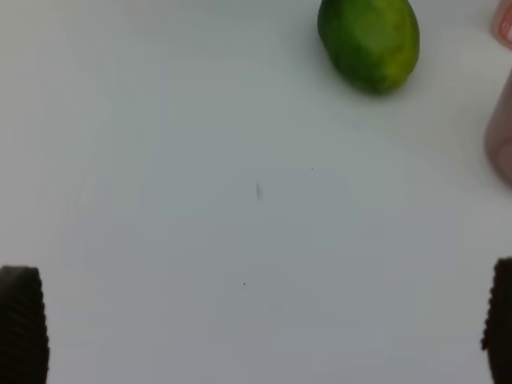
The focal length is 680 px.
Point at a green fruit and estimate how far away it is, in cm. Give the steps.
Location: (369, 33)
Edges: (327, 56), (413, 13)
Span in the image = sqrt((413 - 327)**2 + (56 - 13)**2) = 96 px
Actual span ~ 6.2 cm
Depth = focal length * actual span / span in the image = 680 * 6.2 / 96 = 43.9 cm
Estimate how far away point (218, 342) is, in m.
0.364
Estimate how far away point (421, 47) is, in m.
0.498
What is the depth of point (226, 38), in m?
0.499
